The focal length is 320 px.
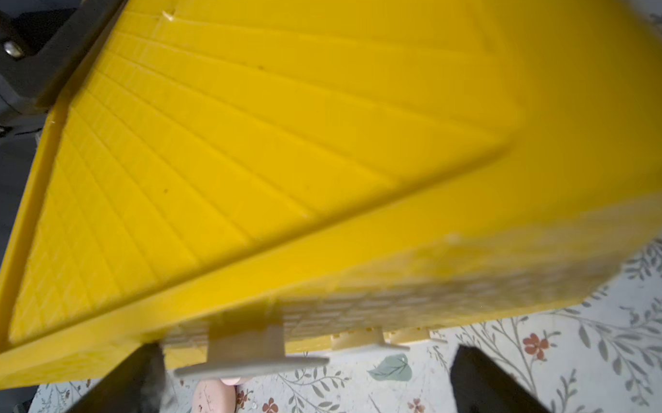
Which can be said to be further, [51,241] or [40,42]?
[40,42]

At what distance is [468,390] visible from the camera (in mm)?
94

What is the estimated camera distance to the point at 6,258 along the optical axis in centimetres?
11.4

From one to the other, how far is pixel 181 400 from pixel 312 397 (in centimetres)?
17.1

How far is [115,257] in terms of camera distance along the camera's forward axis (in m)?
0.084

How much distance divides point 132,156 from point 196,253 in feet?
0.144

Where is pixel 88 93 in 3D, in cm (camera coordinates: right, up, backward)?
(-10.1, 4.4, -12.5)

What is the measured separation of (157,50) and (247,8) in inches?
1.71

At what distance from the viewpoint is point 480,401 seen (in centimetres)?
8.8

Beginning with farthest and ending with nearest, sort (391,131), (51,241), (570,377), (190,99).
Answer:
(570,377) → (51,241) → (190,99) → (391,131)

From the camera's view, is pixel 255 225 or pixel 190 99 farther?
pixel 190 99

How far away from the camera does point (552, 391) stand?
0.210 meters

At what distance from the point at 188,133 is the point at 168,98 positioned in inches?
0.73

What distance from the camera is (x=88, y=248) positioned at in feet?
0.308

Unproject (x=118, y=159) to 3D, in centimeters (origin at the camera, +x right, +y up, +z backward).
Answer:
(-6.4, 1.3, -9.4)

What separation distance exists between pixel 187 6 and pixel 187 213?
0.070 m

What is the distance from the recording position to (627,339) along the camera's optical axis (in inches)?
7.84

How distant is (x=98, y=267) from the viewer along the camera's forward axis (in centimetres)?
8.9

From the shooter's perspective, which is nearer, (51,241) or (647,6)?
(51,241)

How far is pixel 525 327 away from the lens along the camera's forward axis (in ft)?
0.734

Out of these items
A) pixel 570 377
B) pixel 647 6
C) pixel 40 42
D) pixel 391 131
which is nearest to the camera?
pixel 391 131

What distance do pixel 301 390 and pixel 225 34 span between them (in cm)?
28.4

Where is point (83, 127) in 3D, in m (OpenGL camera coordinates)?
(-0.096, 0.028, -0.117)
